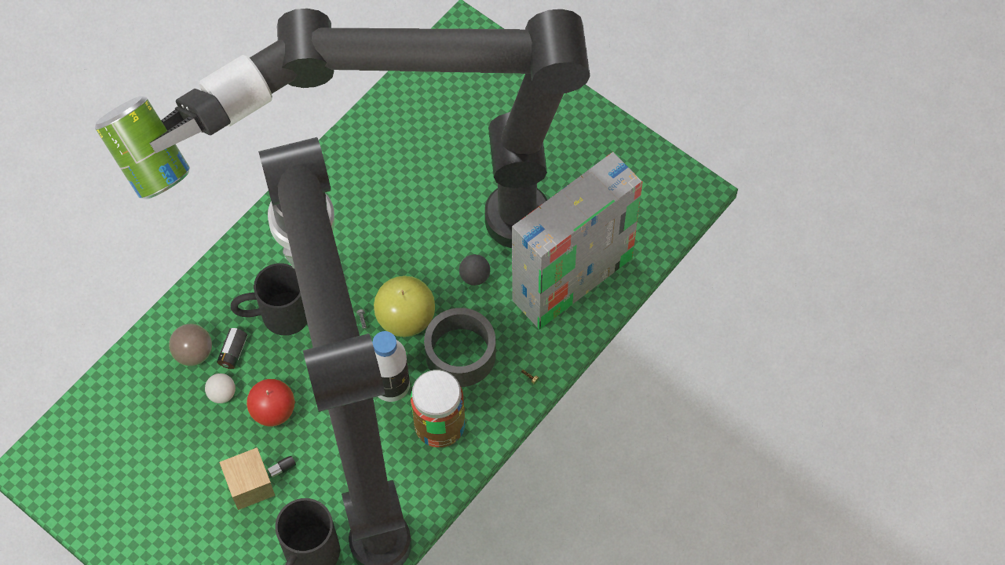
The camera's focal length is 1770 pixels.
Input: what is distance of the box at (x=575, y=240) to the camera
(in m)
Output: Approximately 2.24 m.
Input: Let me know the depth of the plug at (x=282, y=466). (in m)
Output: The plug at (x=282, y=466) sits about 2.30 m away.
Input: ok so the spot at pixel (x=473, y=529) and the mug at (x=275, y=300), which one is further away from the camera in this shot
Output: The spot at pixel (x=473, y=529) is deeper.
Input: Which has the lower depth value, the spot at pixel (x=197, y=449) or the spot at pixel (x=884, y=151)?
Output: The spot at pixel (x=197, y=449), it seems.
